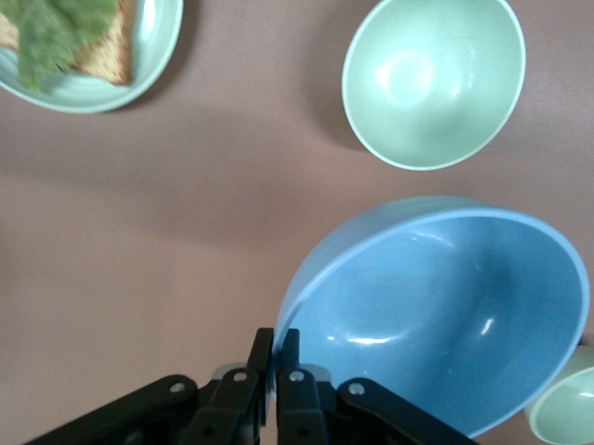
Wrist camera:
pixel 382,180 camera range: 36 cm
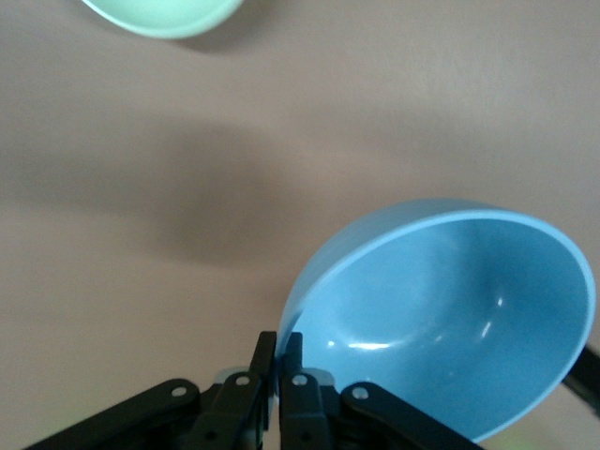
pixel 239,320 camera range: 40 cm
